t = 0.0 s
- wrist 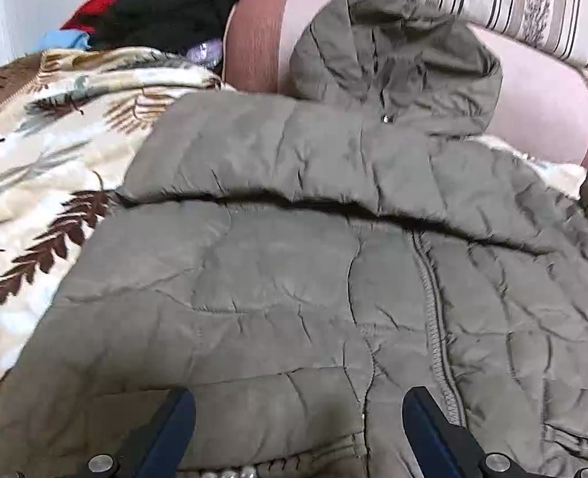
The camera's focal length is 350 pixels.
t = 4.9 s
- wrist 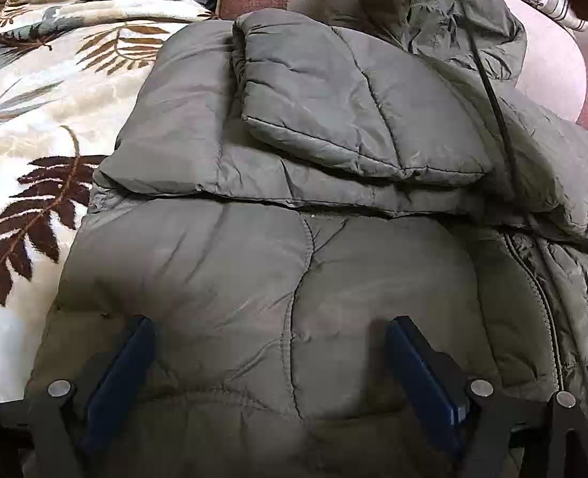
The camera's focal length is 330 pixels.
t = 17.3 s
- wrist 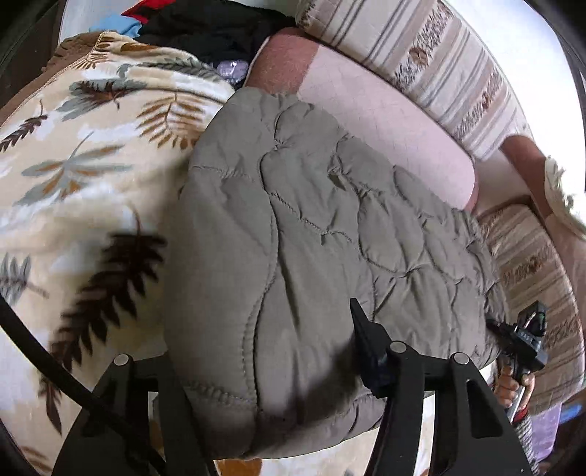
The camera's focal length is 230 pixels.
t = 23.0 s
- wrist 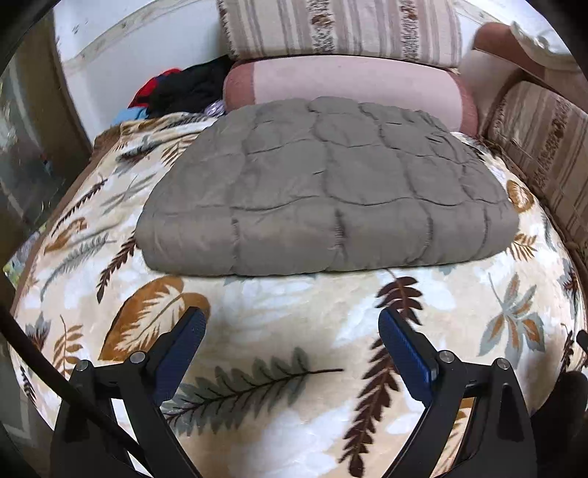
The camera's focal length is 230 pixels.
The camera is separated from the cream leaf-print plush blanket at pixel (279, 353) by 20.4 cm.
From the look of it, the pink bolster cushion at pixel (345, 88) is 48.4 cm from the camera.
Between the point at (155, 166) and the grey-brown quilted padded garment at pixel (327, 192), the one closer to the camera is the grey-brown quilted padded garment at pixel (327, 192).
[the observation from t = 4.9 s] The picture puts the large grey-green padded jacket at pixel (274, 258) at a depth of 13.0 cm.
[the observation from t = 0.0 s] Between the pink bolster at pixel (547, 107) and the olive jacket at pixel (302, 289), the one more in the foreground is the olive jacket.
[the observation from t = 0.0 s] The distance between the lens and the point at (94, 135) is 41.0 cm.
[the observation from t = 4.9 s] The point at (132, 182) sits 13.2 cm from the camera.
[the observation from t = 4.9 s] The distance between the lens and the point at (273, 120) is 13.0 cm.
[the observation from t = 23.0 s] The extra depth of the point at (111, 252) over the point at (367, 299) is 5.9 cm.
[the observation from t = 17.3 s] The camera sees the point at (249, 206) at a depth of 11.4 cm.
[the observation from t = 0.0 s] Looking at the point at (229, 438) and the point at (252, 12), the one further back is the point at (252, 12).
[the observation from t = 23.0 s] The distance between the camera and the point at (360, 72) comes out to 46.2 cm.
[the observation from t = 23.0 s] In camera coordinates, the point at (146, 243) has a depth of 22.0 cm.
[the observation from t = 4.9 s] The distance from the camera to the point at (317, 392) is 10.3 cm.
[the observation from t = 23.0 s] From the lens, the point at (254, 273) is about 24.0 cm away.
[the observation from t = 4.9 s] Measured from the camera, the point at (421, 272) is 14.5 cm away.
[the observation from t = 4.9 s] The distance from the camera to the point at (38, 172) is 15.5 cm.
